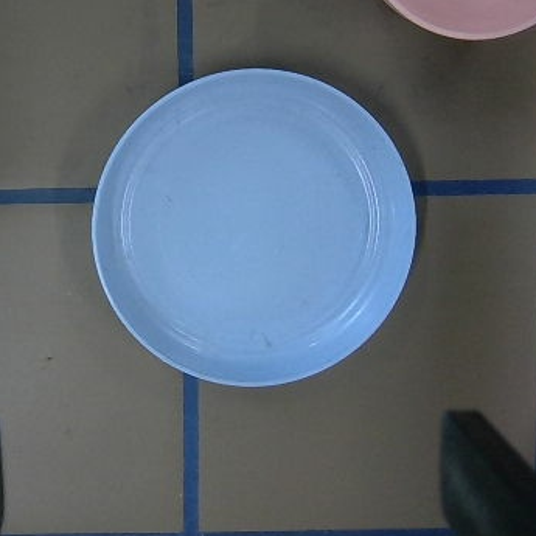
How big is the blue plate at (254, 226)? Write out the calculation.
Actual size: about 20.5 cm
Edge pixels: (139, 341), (369, 112)
Apparent size = sqrt((369 - 139)^2 + (341 - 112)^2) = 325 px
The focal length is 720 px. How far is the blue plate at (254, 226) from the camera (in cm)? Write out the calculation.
Distance from the camera = focal length * actual size / apparent size = 720 * 20.5 / 325 = 45.4 cm
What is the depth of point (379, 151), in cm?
45.3
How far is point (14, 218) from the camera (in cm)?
47.4
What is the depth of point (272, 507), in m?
0.494
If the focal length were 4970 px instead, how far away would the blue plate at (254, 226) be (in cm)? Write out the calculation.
Distance from the camera = focal length * actual size / apparent size = 4970 * 20.5 / 325 = 313.5 cm
